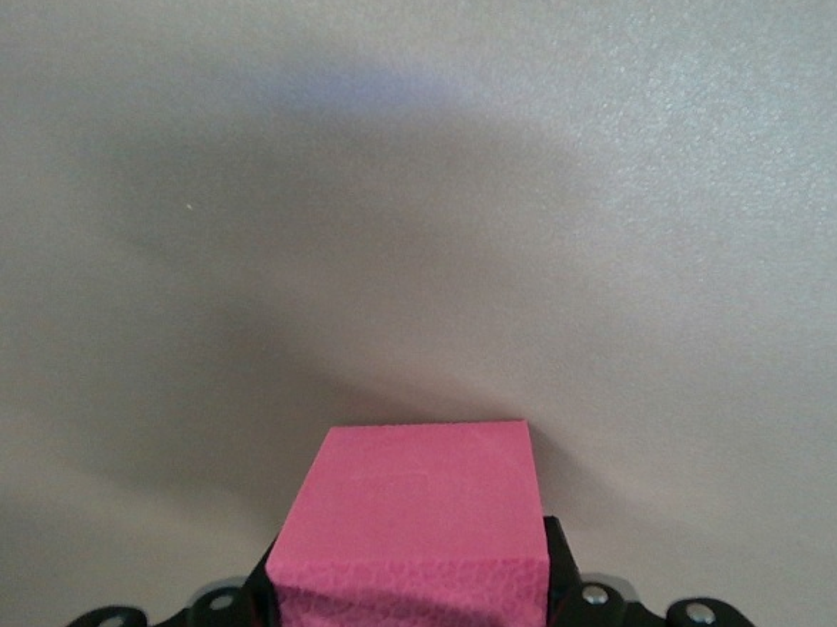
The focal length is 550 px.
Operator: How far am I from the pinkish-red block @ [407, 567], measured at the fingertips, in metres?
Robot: The pinkish-red block @ [407, 567] is 0.05 m away.
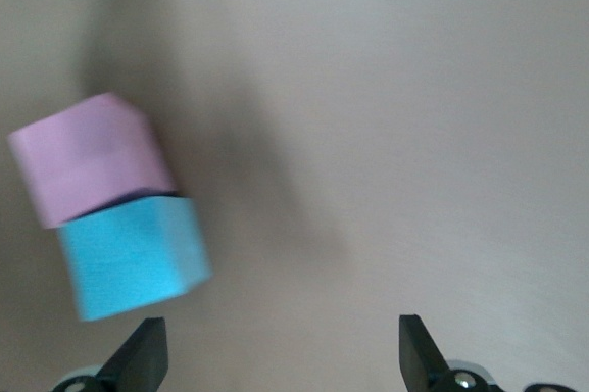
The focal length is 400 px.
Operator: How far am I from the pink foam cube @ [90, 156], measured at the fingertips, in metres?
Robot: The pink foam cube @ [90, 156] is 0.16 m away.
